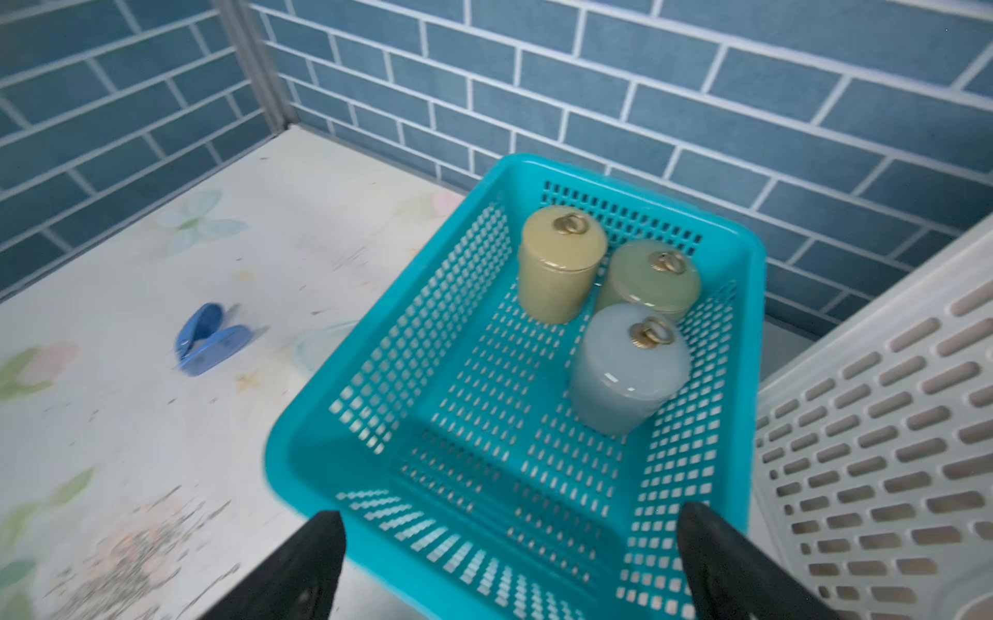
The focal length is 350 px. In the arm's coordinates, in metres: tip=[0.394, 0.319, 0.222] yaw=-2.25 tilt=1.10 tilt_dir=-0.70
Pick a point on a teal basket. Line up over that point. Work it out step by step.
Teal basket: at (508, 513)
Spot straight below the gripper: (488, 563)
Gap right in the picture ≈ 0.017 m
Gap up in the picture ≈ 0.034 m
Picture right, in the arm's axes = (cos(yaw), sin(yaw)) = (cos(-2.25), sin(-2.25)) = (-0.628, -0.778)
Picture up, in the arm's axes = (-sin(yaw), cos(yaw)) = (0.778, -0.628)
Move = gap right × picture right + gap up × picture up = 0.017 × (-0.628, -0.778) + 0.034 × (0.778, -0.628) = (0.016, -0.035) m
Target = tip + move = (0.394, 0.319) + (0.016, -0.035) = (0.410, 0.284) m
Distance to move = √(0.016² + (-0.035)²) = 0.038 m
Lined up to begin with (within 0.02 m)? 0.038 ≥ 0.02, so no
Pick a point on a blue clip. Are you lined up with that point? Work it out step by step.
Blue clip: at (225, 341)
Spot straight below the gripper: (488, 563)
Gap right in the picture ≈ -0.259 m
Gap up in the picture ≈ 0.168 m
Picture right, in the arm's axes = (cos(yaw), sin(yaw)) = (cos(-2.25), sin(-2.25)) = (-0.628, -0.778)
Picture up, in the arm's axes = (-sin(yaw), cos(yaw)) = (0.778, -0.628)
Move = gap right × picture right + gap up × picture up = -0.259 × (-0.628, -0.778) + 0.168 × (0.778, -0.628) = (0.293, 0.096) m
Target = tip + move = (0.394, 0.319) + (0.293, 0.096) = (0.687, 0.415) m
Distance to move = √(0.293² + 0.096²) = 0.308 m
Lined up (within 0.02 m)? 0.308 ≥ 0.02, so no
